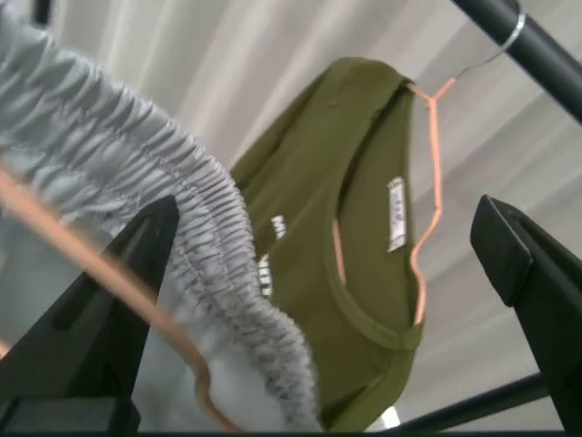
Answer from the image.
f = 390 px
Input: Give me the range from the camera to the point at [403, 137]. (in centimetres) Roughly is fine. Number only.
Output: 33
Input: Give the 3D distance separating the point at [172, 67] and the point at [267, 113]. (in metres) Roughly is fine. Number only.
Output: 0.35
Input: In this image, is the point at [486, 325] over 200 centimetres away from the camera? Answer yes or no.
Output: no
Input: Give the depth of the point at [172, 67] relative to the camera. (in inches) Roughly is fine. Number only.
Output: 46
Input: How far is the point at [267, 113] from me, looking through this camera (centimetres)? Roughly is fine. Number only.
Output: 107
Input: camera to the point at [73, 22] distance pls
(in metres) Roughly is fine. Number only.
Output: 1.29
